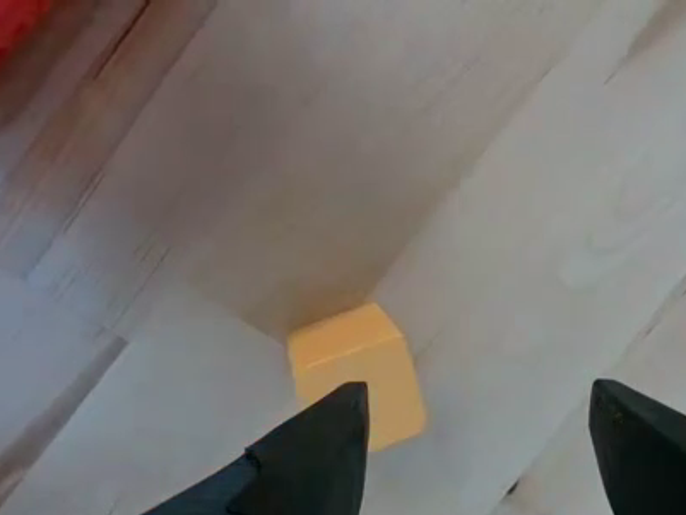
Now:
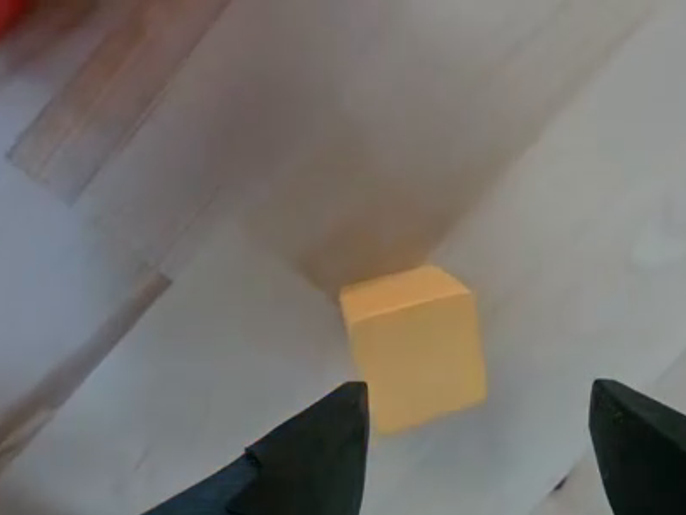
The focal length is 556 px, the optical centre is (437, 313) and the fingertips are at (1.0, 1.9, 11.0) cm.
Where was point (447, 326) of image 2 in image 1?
[385, 366]
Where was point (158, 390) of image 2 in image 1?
[125, 440]
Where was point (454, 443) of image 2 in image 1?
[408, 463]
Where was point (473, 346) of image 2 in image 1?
[408, 385]
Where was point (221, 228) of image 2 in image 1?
[171, 288]
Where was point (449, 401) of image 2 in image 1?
[391, 434]
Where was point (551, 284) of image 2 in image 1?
[485, 312]
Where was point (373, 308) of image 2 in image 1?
[316, 354]
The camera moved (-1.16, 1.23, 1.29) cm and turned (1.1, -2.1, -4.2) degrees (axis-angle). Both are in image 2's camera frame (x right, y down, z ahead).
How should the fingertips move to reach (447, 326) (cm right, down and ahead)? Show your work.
Match in image 1: (385, 366)
Lens distortion: small
With the camera's turn undone = (385, 366) rotated by (-1.1, 2.1, 4.2) degrees = (401, 373)
Disparity in y = 373 - 326 = 47 px
Pixels from centre = 373 - 313 = 60 px
Depth = (focal length * move down - pixels from centre * move ahead) / disparity = (556 * 1.23 - 60 * 1.29) / 47 = (683.88 - 77.4) / 47 = 606.48 / 47 = 12.9 cm
Right of the camera = (x - centre x) * depth / focal length = (447 - 437) * 12.9 / 556 = 0.2 cm
Down from the camera = (y - centre y) * depth / focal length = (326 - 313) * 12.9 / 556 = 0.3 cm
Offset = (right, down, depth) - fingertips = (0.2, 0.3, 12.9) - (1.0, 1.9, 11.0) = (-0.8, -1.6, 1.9) cm
Would the fingertips close on that exact spot? no
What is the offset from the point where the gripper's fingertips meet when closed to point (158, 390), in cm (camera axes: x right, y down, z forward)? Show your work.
Match in image 1: (125, 440)
Lens distortion: small
With the camera's turn undone = (125, 440) rotated by (-1.1, 2.1, 4.2) degrees = (141, 426)
Disparity in y = 426 - 390 = 36 px
Pixels from centre = 426 - 313 = 113 px
Depth = (focal length * move down - pixels from centre * move ahead) / disparity = (556 * 1.23 - 113 * 1.29) / 36 = (683.88 - 145.77) / 36 = 538.11 / 36 = 14.9 cm
Right of the camera = (x - centre x) * depth / focal length = (158 - 437) * 14.9 / 556 = -7.5 cm
Down from the camera = (y - centre y) * depth / focal length = (390 - 313) * 14.9 / 556 = 2.1 cm
Offset = (right, down, depth) - fingertips = (-7.5, 2.1, 14.9) - (1.0, 1.9, 11.0) = (-8.5, 0.2, 3.9) cm
Would the fingertips close on that exact spot? no
